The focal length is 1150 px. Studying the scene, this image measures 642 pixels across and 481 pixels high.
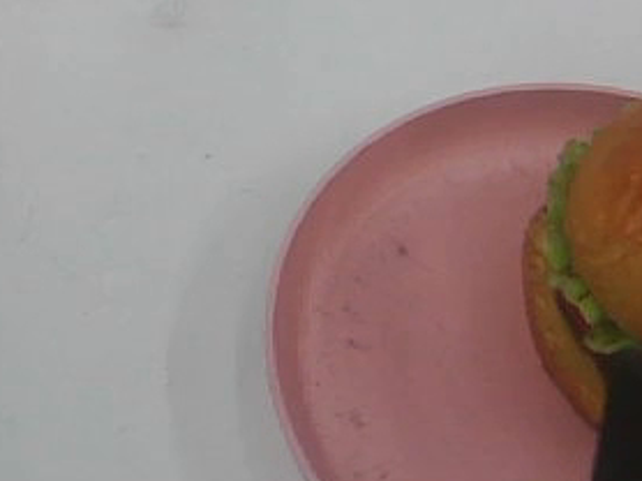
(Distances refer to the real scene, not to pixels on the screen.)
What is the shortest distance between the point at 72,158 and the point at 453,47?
0.540 feet

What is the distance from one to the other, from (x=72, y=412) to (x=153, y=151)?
0.370ft

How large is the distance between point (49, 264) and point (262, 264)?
3.05 inches

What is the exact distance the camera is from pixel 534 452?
0.37m

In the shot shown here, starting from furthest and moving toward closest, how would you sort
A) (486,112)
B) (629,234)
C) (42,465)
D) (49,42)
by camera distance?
(49,42)
(486,112)
(42,465)
(629,234)

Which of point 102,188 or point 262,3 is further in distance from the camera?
point 262,3

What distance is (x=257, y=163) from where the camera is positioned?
17.54 inches

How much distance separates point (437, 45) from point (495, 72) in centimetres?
2.7

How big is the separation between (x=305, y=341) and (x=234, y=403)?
31 mm

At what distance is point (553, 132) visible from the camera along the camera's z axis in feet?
1.42

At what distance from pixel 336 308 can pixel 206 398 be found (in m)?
0.05

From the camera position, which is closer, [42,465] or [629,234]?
[629,234]

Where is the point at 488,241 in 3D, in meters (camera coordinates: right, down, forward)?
(0.059, 0.000, 0.414)

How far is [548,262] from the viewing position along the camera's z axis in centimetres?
34.6

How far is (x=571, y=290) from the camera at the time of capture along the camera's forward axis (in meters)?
0.34

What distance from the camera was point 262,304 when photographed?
0.41m

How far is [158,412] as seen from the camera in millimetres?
384

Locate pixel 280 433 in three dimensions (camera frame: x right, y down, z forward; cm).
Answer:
(-1.3, 6.2, 38.0)

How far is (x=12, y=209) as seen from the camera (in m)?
0.43

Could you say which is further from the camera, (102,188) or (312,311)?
(102,188)

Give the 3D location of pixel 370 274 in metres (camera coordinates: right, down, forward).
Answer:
(0.017, 0.011, 0.404)

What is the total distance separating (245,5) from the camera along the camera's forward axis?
496 millimetres

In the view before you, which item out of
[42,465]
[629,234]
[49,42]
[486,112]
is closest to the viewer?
[629,234]
